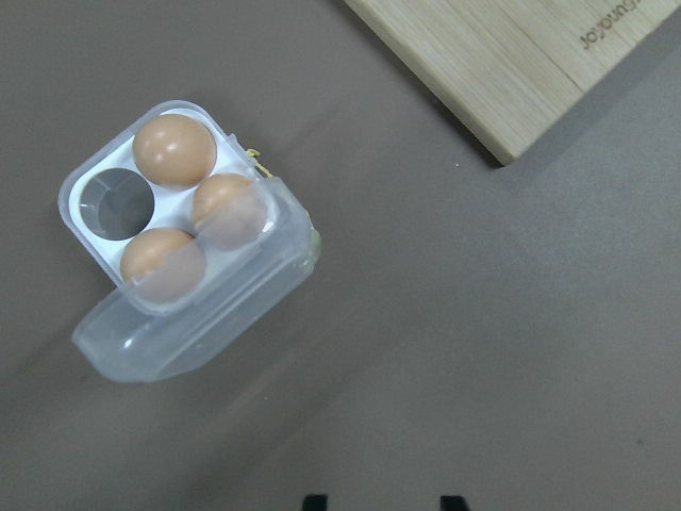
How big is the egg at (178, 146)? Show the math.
Real size ≈ 4.3 cm
Opposite edges: (147, 178), (201, 124)
Size in the image = √((201 - 147)² + (178 - 124)²) = 76 px
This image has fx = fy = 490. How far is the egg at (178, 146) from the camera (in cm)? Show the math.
Distance = focal length × real size / size in the image = 490 × 4.3 / 76 = 27.7 cm
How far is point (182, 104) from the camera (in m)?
0.287
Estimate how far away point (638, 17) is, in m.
0.316
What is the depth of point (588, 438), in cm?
31.1
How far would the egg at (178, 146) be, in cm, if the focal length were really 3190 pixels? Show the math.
Distance = focal length × real size / size in the image = 3190 × 4.3 / 76 = 180.5 cm
